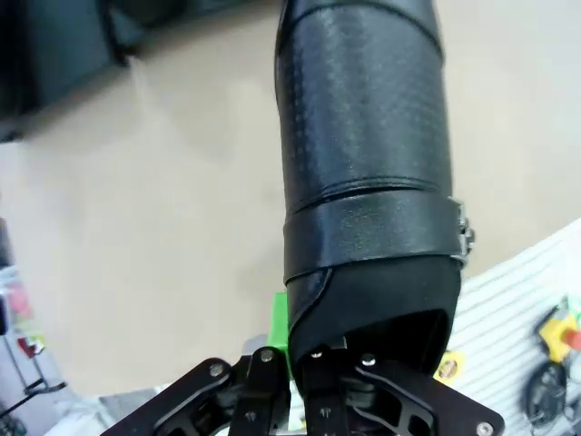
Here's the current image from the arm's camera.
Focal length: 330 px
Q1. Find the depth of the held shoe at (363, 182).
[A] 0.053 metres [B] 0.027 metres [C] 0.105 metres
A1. C

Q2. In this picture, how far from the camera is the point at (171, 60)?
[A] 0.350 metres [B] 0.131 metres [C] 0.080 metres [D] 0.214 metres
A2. A

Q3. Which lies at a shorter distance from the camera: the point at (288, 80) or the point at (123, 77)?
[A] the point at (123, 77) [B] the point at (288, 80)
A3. B

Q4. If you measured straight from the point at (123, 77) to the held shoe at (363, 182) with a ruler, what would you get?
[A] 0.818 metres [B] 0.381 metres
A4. B

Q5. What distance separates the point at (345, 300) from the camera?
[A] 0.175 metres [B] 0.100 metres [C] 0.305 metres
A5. B

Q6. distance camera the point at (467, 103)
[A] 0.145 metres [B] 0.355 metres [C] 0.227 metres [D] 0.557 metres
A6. B

